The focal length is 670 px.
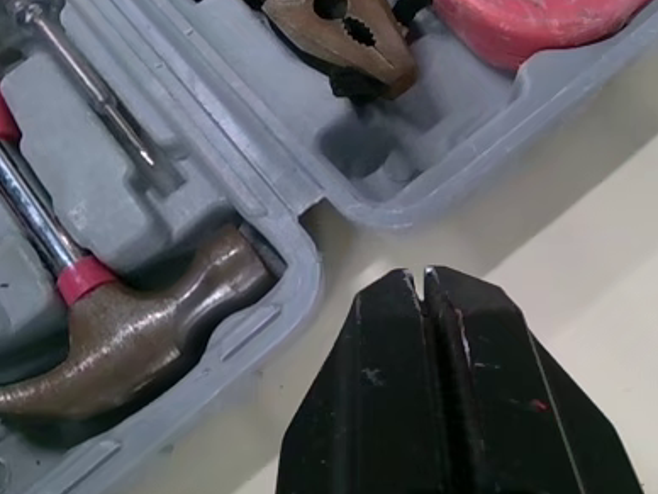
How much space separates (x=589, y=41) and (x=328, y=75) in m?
0.06

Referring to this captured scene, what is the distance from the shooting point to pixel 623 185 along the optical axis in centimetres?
14.6

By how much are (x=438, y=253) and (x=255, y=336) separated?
4.5cm

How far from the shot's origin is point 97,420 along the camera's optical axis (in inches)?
5.99

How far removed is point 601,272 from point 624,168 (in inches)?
0.97

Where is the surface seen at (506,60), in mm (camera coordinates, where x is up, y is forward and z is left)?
(44, 157, -42)

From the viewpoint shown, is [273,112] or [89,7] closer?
[273,112]

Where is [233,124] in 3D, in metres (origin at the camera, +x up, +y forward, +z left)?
(0.029, 0.160, 0.023)

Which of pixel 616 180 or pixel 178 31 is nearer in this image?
pixel 616 180

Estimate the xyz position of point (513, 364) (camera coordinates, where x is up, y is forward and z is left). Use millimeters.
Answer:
(-12, 69, -19)

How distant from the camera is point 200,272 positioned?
0.496 ft

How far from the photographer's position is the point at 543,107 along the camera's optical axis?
143 mm

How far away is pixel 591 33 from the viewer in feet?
0.48

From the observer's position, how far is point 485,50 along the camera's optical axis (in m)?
0.16

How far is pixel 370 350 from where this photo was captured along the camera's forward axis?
0.07 metres

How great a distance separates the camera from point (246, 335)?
0.14 meters

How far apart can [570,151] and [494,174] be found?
0.02 metres

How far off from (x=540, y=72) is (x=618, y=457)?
10.7 centimetres

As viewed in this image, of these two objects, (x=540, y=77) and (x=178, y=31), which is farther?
(x=178, y=31)

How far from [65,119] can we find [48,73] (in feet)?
0.05

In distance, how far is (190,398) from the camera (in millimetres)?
142
